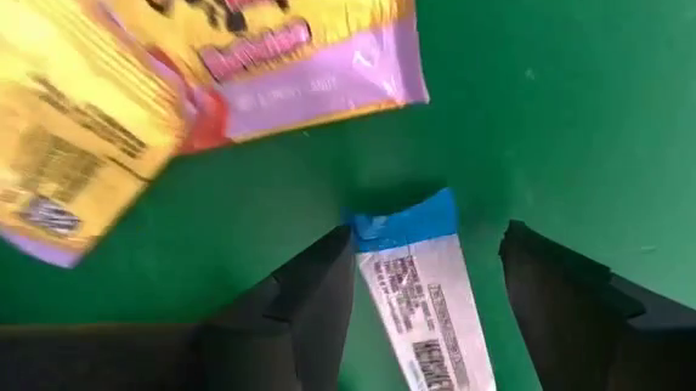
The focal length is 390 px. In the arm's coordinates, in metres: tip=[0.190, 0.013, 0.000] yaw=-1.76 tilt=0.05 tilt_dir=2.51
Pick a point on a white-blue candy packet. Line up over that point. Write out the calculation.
White-blue candy packet: at (412, 282)
Where the gripper would land: (433, 237)
Gap right in the image ≈ -0.005 m
Gap up in the image ≈ -0.014 m
Image right, in the arm's axes = (cos(yaw), sin(yaw)) = (cos(-1.76), sin(-1.76)) = (-0.188, -0.982)
Image up, in the arm's axes = (-sin(yaw), cos(yaw)) = (0.982, -0.188)
Move = gap right × image right + gap up × image up = -0.005 × (-0.188, -0.982) + (-0.014) × (0.982, -0.188) = (-0.013, 0.008) m
Goal = tip + move = (0.190, 0.013) + (-0.013, 0.008) = (0.177, 0.021) m
Length of the move = √((-0.013)² + 0.008²) = 0.015 m
Lined up already (within 0.02 m)? 0.015 < 0.02, so yes
